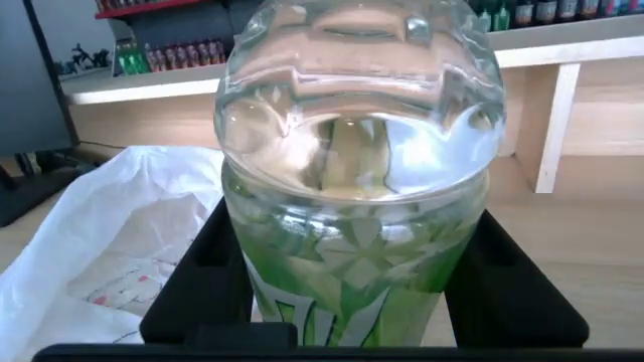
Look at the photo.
Prompt: How much deeper does point x=123, y=209 sit in the image than point x=500, y=46? Roughly is fine. Tell me briefly.
Response: Point x=123, y=209 is farther by 3 in.

Prompt: I'd like the distance from the camera to point x=231, y=21. Roughly is fine. Tell me briefly.
Response: 74 in from the camera.

Prompt: Does the camera see point x=39, y=185 from a shorter distance than point x=17, y=108? Answer yes or no.
Response: no

Prompt: Point x=554, y=54 is how far from the camera? Roughly is fine. Tell me briefly.
Response: That's 13 in.

Prompt: Find the depth of point x=86, y=223. Roughly is fine. Tell me briefly.
Response: It's 16 in away.

Prompt: What distance separates point x=231, y=21 from point x=17, y=108? Roughly is fine. Tell me briefly.
Response: It's about 61 in.

